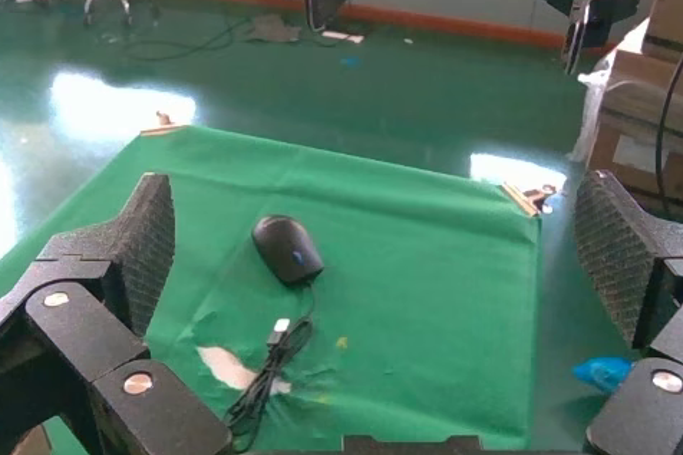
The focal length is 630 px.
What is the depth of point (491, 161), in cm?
223.7
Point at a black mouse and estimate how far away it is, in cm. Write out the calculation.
Location: (287, 247)
Endpoints: (269, 215), (304, 285)
Span in the image = sqrt((304 - 269)^2 + (285 - 215)^2) = 78 px
Physical span: about 9.2 cm
Distance from the camera = focal length * physical span / span in the image = 630 * 9.2 / 78 = 74.3 cm
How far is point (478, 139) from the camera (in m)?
2.36
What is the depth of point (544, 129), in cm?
244.1
